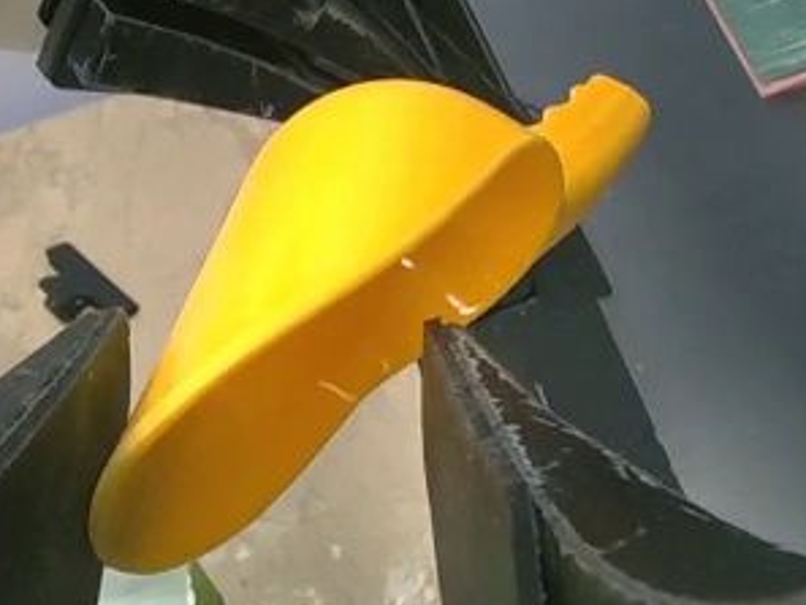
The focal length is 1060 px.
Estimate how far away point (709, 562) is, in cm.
7.1
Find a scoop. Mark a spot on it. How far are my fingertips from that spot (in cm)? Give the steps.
Where the fingertips would meet: at (273, 346), depth ≈ 14.8 cm
Scoop: at (403, 202), depth ≈ 17.3 cm
Ahead = object depth - fingertip depth = 17.3 - 14.8 = 2.5 cm
Right of the fingertips ≈ 2.0 cm
Down from the fingertips ≈ -1.9 cm
Distance = sqrt(ahead^2 + right^2 + down^2) = sqrt(2.5^2 + 2.0^2 + (-1.9)^2) = 3.7 cm
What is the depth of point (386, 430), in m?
0.617
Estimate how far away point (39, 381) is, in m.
0.115
